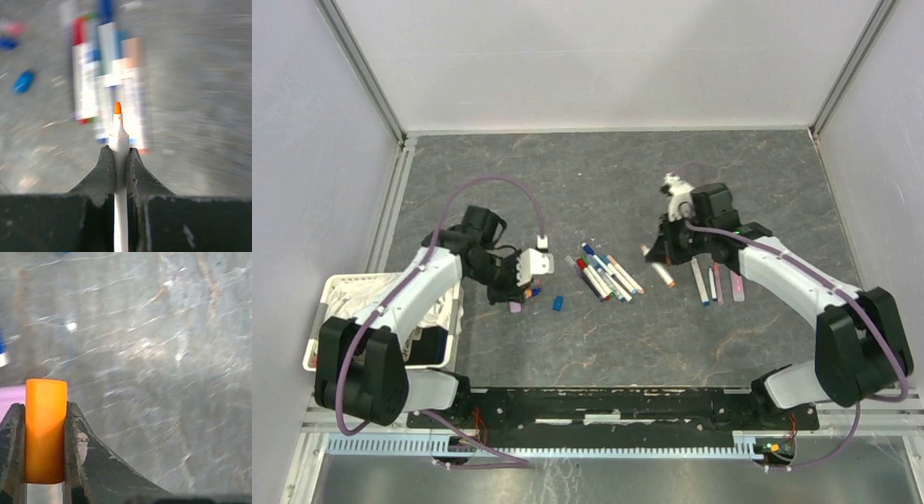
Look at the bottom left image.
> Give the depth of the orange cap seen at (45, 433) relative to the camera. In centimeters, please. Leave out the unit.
11.7
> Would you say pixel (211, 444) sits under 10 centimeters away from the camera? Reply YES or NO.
NO
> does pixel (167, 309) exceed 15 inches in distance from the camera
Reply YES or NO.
NO
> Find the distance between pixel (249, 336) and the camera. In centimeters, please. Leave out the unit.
24.8
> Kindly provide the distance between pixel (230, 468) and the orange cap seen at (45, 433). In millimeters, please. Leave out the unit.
180
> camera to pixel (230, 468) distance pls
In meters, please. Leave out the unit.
0.270
